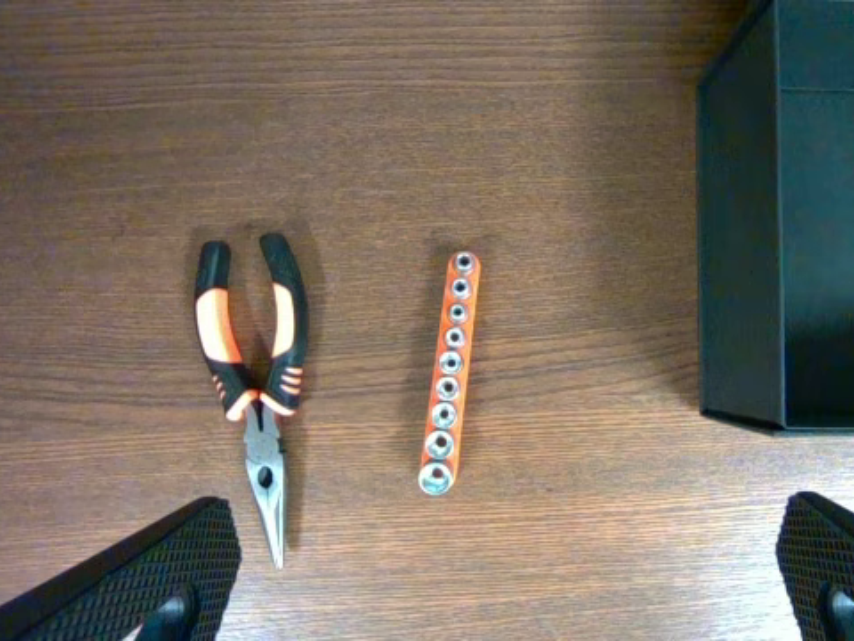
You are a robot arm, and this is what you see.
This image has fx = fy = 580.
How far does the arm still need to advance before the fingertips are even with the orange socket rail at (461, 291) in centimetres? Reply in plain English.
Close to 20.0 centimetres.

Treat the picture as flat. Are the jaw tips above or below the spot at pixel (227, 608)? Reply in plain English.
In the picture, the jaw tips are above the spot at pixel (227, 608).

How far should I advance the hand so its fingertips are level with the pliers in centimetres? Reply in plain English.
16.7 centimetres in the pointing direction.

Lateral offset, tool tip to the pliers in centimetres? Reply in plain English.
Should be 12.7 centimetres left.

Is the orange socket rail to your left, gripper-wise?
Yes.

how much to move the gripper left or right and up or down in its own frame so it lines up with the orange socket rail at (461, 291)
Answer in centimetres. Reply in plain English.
The gripper should go 2.5 centimetres left and 4.3 centimetres down.

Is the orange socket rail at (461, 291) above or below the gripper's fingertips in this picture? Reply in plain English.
In the picture, the orange socket rail at (461, 291) is above the gripper's fingertips.

